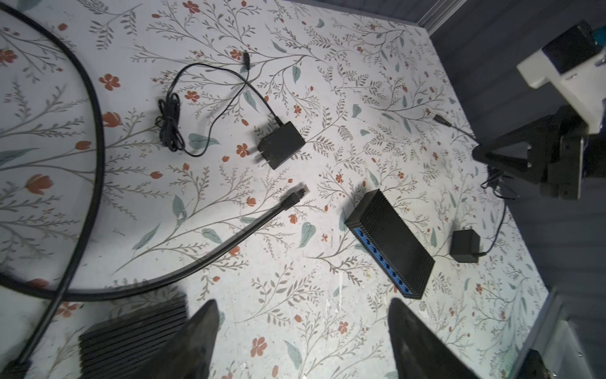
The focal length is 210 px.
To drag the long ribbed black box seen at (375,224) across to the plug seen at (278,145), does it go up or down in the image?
up
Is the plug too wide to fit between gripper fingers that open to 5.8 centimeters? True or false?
false
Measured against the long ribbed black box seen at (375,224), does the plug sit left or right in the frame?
left
